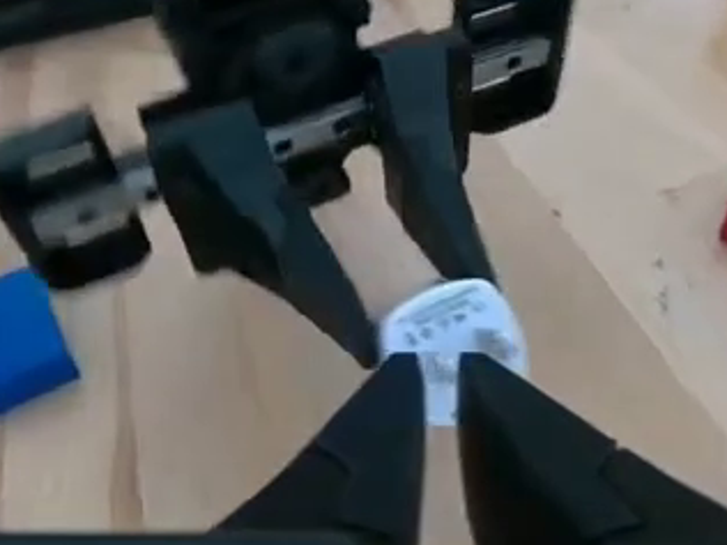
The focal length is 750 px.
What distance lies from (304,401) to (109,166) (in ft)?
0.355

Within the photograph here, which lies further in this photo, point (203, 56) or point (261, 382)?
point (261, 382)

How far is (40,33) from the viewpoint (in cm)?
50.0

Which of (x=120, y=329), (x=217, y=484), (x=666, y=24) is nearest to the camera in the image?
(x=217, y=484)

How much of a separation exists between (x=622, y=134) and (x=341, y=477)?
1.078 ft

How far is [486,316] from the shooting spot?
0.541 ft

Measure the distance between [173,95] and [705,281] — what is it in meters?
0.208

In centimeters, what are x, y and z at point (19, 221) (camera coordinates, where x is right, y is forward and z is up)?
(-9.4, 20.2, 1.4)

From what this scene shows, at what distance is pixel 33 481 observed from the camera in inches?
10.06

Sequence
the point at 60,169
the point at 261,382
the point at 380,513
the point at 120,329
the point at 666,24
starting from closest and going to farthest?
1. the point at 380,513
2. the point at 60,169
3. the point at 261,382
4. the point at 120,329
5. the point at 666,24

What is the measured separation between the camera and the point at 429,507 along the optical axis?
0.234m

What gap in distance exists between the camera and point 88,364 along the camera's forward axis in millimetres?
292

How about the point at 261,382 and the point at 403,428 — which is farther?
the point at 261,382

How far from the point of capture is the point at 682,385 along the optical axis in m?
0.255

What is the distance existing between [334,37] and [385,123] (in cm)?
3.1

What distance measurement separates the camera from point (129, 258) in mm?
236

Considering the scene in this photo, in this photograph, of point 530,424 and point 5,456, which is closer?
point 530,424

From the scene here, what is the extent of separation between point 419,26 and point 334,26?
0.254 metres

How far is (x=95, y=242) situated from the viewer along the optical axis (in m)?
0.228

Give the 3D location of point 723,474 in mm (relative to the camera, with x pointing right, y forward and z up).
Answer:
(111, 230, -62)

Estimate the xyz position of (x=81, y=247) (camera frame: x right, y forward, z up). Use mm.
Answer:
(-86, 227, 8)

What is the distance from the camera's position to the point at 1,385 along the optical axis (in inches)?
10.67

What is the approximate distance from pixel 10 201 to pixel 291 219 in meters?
0.076
